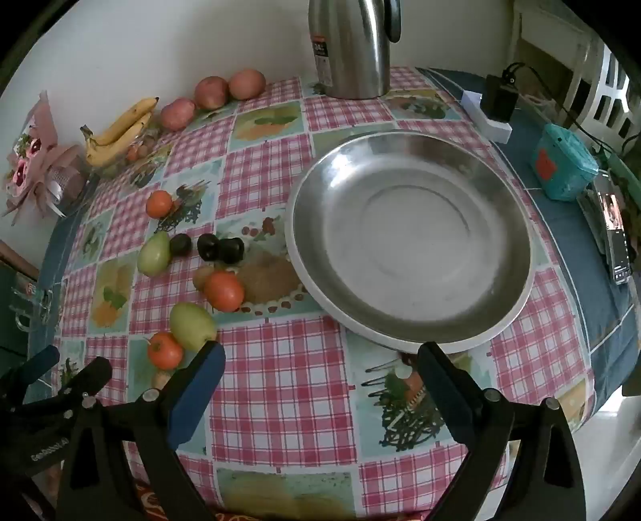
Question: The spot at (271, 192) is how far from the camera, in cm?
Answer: 26

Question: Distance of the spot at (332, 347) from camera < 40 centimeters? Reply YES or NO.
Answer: YES

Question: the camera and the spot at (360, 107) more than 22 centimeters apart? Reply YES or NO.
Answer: YES

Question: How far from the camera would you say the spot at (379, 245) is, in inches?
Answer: 9

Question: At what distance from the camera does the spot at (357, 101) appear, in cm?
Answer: 32

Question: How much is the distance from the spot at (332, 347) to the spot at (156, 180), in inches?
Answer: 15

